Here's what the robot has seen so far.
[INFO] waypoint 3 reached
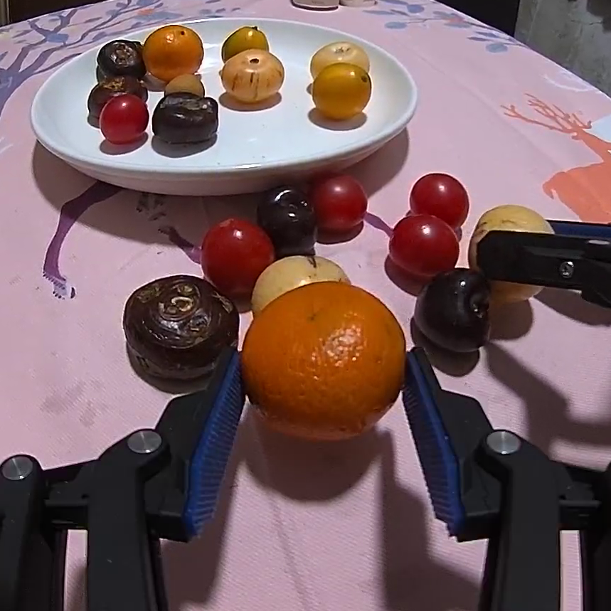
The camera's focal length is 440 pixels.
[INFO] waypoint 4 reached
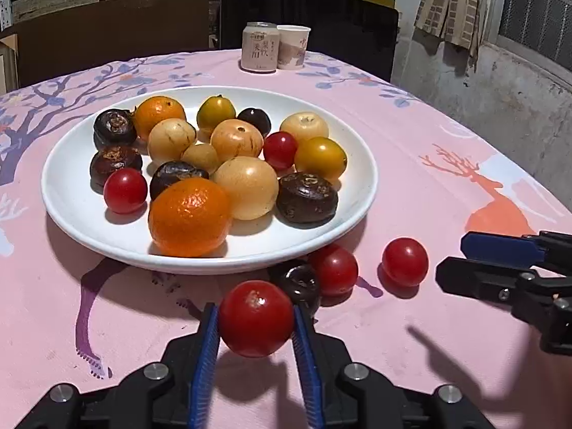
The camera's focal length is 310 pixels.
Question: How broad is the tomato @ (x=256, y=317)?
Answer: 2.8 cm

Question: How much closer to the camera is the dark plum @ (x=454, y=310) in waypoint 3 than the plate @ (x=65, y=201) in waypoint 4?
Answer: 2.6 cm

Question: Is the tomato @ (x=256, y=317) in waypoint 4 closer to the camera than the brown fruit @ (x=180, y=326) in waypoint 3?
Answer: yep

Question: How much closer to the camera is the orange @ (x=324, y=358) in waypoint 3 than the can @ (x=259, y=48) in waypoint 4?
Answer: 36.7 cm

